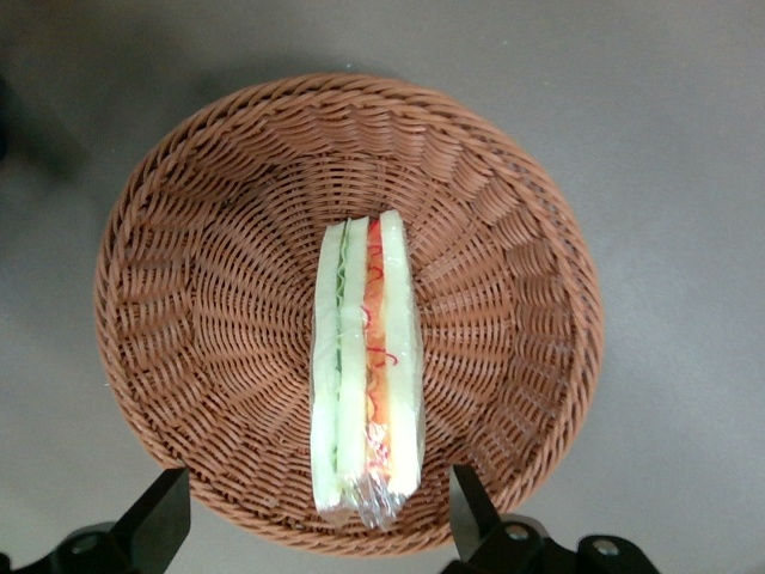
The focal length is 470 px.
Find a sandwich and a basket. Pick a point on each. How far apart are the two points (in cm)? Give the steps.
Sandwich: pixel (365, 383), depth ~ 21.6 cm
Basket: pixel (179, 300), depth ~ 30.9 cm
Difference across the image ~ 13.3 cm
Depth difference = 30.9 - 21.6 = 9.3 cm
Distance = sqrt(difference across the image**2 + depth difference**2) = sqrt(13.3**2 + 9.3**2) = 16.2 cm
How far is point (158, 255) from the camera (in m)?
0.28
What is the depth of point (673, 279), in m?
0.29
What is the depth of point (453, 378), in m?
0.30
